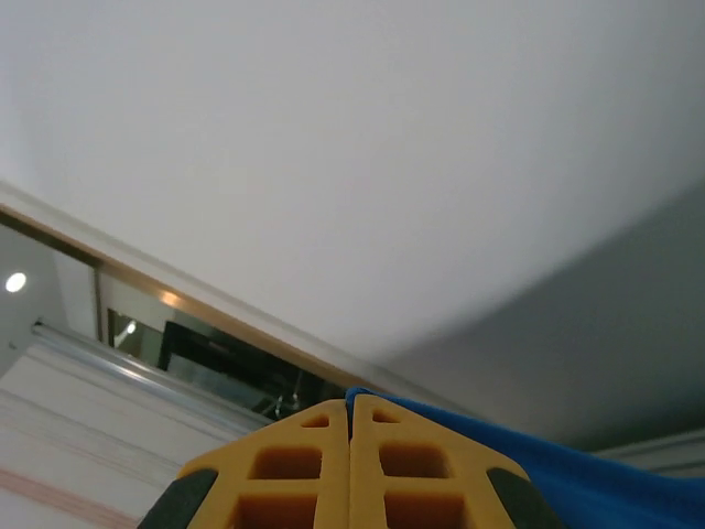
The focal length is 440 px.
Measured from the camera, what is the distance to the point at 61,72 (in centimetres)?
47.6

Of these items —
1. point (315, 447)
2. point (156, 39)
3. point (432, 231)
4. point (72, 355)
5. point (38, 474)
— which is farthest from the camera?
point (72, 355)

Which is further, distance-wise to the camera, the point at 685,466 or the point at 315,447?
the point at 685,466

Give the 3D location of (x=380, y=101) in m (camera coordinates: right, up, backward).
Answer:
(0.028, 0.148, -0.402)

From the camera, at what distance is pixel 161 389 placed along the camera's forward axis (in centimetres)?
88.4

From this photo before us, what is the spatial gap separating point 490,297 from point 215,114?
398 millimetres

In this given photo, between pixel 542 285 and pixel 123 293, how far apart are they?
4122 millimetres

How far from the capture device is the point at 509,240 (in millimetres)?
485

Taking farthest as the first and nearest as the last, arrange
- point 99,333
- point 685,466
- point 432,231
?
point 99,333 → point 685,466 → point 432,231

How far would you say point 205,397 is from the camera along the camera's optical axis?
35.95 inches

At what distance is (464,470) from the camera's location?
0.207 feet

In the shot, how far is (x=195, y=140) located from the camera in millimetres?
497

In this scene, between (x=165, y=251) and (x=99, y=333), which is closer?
(x=165, y=251)

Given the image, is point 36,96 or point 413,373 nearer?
point 36,96

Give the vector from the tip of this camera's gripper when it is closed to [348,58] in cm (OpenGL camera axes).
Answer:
(-0.2, 21.2, -28.6)

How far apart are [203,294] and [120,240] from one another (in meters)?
0.16

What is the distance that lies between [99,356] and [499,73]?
0.88m

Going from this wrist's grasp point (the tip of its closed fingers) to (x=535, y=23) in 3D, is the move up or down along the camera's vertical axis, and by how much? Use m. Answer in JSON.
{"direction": "up", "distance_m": 0.212}

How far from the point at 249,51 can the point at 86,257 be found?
0.53 m

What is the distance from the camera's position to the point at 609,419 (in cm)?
70.2

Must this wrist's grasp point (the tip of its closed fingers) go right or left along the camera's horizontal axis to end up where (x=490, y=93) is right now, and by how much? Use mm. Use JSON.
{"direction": "right", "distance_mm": 120}

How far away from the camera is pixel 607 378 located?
625mm

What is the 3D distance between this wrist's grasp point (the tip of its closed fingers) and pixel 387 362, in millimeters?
694

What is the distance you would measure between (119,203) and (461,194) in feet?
1.58

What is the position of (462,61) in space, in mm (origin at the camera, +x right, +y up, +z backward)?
(93, 166, -356)

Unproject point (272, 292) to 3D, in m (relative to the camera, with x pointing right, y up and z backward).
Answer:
(-0.124, -0.049, -0.698)

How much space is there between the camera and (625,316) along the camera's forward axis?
523mm
